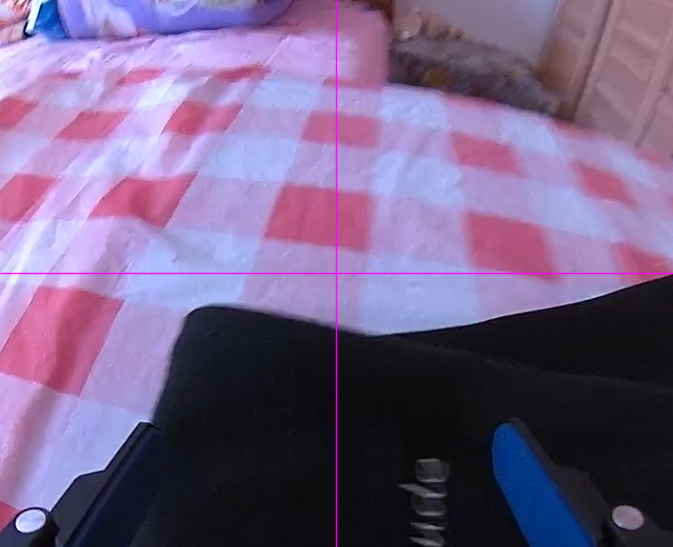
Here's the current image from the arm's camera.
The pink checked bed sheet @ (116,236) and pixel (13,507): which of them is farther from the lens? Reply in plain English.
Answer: The pink checked bed sheet @ (116,236) lies farther out.
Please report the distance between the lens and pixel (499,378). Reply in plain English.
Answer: Around 6.0 inches.
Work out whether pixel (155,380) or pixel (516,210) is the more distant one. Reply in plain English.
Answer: Pixel (516,210), by depth.
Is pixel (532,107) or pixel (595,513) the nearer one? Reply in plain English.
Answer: It looks like pixel (595,513) is nearer.
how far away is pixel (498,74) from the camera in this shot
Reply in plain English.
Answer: The camera is 47.4 inches from pixel (498,74).
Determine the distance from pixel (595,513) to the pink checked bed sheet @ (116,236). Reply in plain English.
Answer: I'd say 9.7 inches.
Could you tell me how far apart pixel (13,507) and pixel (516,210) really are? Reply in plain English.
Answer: approx 12.5 inches
